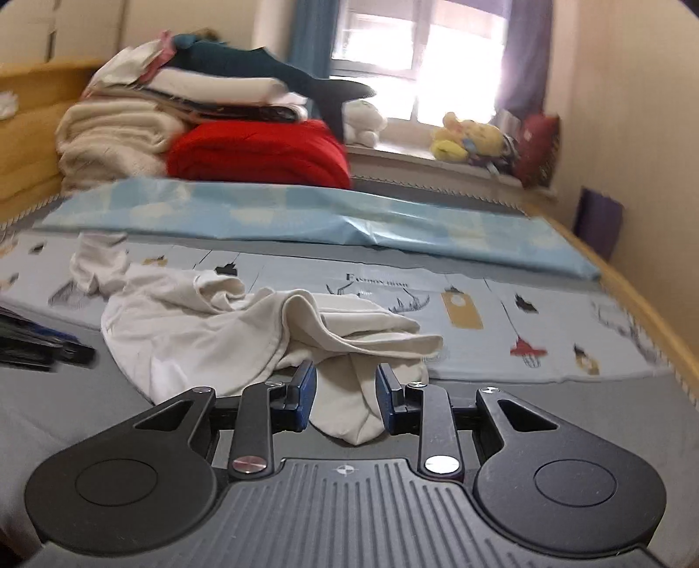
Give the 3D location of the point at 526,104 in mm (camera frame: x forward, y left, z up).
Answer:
(1508, -1083, 1141)

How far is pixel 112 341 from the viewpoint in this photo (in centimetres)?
38.7

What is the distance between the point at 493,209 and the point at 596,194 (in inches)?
19.28

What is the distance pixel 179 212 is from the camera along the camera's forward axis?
802 mm

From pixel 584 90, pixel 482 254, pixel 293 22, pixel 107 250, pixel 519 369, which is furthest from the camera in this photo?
pixel 293 22

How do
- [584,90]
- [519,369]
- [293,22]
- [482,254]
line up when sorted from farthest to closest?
1. [293,22]
2. [584,90]
3. [482,254]
4. [519,369]

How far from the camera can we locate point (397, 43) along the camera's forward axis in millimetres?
1771

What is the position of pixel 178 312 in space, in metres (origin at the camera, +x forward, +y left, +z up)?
(0.462, 0.263, -0.029)

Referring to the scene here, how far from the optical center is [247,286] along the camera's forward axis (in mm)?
575

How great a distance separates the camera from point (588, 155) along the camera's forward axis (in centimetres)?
114.7

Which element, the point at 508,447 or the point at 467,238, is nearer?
the point at 508,447

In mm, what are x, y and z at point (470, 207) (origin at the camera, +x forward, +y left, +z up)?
(1240, -506, 353)

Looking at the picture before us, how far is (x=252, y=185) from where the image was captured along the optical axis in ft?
2.884

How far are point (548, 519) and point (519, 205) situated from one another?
1616 millimetres

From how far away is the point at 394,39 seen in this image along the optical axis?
175.7 cm

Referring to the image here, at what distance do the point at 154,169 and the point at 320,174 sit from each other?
55.5 cm

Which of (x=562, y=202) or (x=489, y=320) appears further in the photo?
(x=562, y=202)

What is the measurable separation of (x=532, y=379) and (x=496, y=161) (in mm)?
1297

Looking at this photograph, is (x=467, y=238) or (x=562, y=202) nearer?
(x=467, y=238)

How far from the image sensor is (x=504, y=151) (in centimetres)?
134.9

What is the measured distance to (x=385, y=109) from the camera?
6.694ft

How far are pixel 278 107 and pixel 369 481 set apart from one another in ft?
3.505

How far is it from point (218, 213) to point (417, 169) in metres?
0.922
